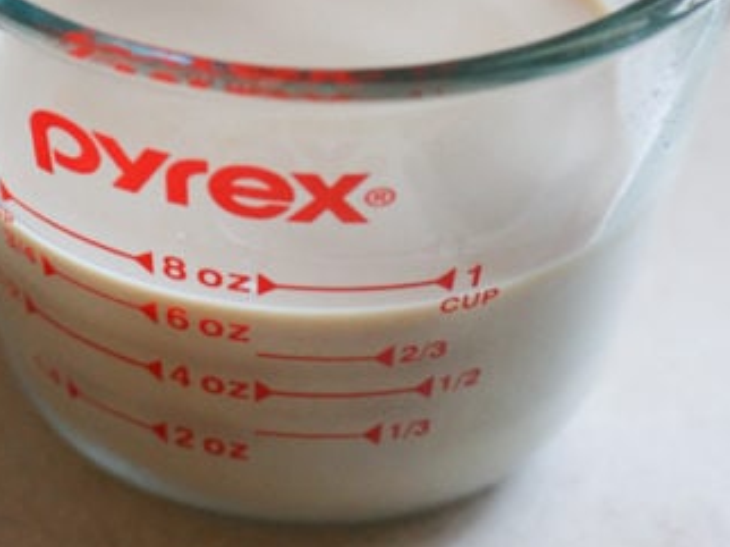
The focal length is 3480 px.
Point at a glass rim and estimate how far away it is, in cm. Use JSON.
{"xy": [295, 80], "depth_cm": 35.1}
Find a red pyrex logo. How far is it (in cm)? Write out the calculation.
Location: (191, 173)
Opposite edges: (32, 141), (363, 214)
Span in the image = sqrt((363 - 32)**2 + (214 - 141)**2) = 339 px
Actual span ~ 3.6 cm
Distance from the camera = focal length * actual span / span in the image = 3480 * 3.6 / 339 = 37.0 cm
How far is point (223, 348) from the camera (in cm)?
37.4
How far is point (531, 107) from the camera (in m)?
0.364
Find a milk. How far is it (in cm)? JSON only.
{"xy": [302, 205], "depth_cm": 36.9}
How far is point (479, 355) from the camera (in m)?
0.378
